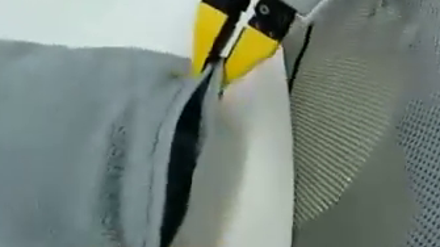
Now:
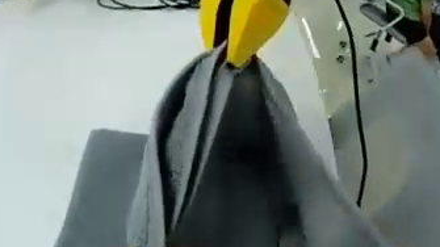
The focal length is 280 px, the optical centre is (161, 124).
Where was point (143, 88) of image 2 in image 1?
[60, 12]
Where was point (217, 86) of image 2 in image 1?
moved
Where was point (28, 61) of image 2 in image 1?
out of view
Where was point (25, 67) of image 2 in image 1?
out of view
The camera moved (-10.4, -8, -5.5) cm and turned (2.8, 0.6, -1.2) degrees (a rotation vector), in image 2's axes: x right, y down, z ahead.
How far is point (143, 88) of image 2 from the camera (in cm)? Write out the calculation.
Same point in image 1: (60, 12)
Lens distortion: too large to triangulate
Estimated depth ≈ 37.8 cm
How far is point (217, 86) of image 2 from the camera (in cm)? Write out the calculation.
Same point in image 1: it moved, so can't triangulate
Estimated depth ≈ 14.6 cm
